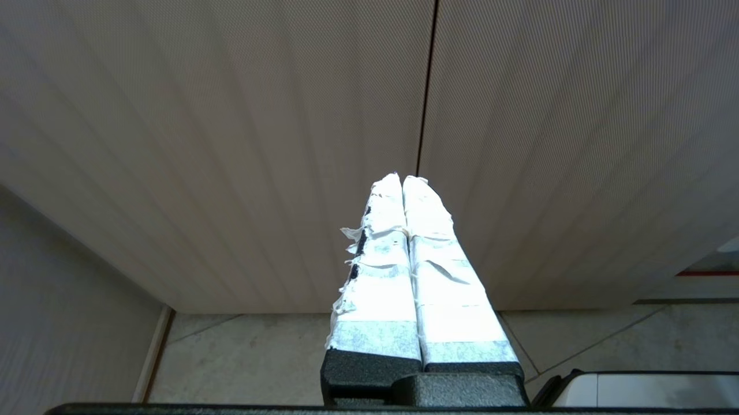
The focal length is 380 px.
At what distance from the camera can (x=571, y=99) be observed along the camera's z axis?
0.28 meters

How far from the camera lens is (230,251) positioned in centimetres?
47.2

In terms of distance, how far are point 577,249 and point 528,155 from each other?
0.22m

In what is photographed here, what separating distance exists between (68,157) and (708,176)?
1.963ft

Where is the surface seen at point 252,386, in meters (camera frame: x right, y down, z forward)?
(-0.195, 0.287, 0.615)

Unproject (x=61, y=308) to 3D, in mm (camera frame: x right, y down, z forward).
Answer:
(-381, 118, 458)

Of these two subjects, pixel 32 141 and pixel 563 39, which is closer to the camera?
pixel 563 39

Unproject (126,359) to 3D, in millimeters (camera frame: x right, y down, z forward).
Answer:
(-378, 228, 577)

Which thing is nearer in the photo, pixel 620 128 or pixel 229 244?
pixel 620 128

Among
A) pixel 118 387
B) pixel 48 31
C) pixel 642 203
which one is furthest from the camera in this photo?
pixel 118 387

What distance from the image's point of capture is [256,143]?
316 millimetres

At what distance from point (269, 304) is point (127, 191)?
1.035 feet

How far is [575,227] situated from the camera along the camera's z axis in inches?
17.15

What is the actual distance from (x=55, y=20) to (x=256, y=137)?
0.14m

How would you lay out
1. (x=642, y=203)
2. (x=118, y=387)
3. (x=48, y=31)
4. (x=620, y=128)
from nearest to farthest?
(x=48, y=31), (x=620, y=128), (x=642, y=203), (x=118, y=387)

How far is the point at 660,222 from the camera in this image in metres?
0.43

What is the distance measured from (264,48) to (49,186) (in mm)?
284

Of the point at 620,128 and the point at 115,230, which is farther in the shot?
the point at 115,230

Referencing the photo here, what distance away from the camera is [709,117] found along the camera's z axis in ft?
0.98

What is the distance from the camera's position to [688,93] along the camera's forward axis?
27.8 centimetres

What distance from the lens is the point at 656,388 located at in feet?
1.41

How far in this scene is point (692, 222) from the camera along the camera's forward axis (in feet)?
1.42

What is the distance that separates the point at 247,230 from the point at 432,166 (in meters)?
0.22
